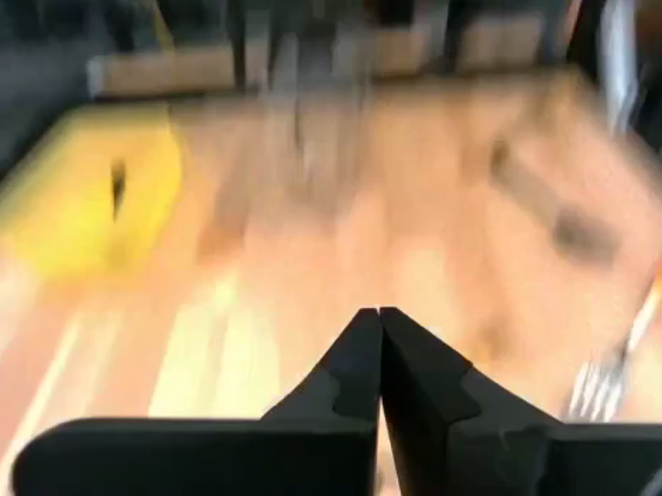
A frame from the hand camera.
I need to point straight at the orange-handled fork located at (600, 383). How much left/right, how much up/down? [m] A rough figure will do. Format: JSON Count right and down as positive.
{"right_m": 0.17, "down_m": 0.14}
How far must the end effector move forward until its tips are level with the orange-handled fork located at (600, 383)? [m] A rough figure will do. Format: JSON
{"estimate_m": 0.17}
